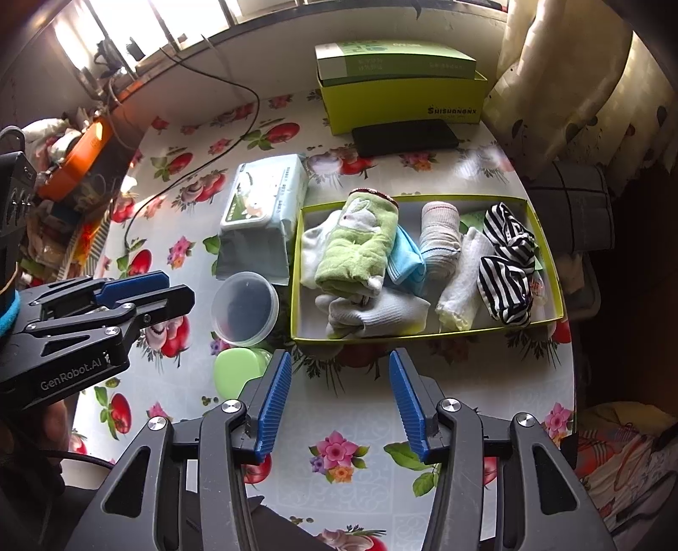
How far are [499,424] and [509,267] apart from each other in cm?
19.0

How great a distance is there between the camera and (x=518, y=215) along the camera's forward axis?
0.858 ft

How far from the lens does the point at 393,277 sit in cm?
22.4

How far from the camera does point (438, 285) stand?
0.239 meters

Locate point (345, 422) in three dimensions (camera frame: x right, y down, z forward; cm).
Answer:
(0.6, 13.2, 23.2)

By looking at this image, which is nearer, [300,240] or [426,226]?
[426,226]

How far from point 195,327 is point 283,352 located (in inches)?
9.49

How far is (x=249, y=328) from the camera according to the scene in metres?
0.223

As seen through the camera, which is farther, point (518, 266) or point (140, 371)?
point (140, 371)

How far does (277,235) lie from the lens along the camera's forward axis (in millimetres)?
256

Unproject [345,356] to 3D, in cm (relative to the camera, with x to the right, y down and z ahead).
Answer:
(0.7, 6.9, 25.6)

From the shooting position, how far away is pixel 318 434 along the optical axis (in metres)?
0.231

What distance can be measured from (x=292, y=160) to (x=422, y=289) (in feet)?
0.710

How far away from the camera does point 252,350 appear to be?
8.56 inches

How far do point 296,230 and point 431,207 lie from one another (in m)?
0.148

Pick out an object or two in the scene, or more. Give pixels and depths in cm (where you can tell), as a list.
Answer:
- black-and-white striped cloth (506, 263): 21.3 cm
- blue cloth (406, 258): 22.2 cm
- shallow yellow-green box (423, 334)
- rolled striped sock (438, 233): 23.3 cm
- green rabbit towel (360, 246): 23.2 cm

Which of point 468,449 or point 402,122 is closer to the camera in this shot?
point 468,449

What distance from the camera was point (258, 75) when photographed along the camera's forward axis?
400 millimetres
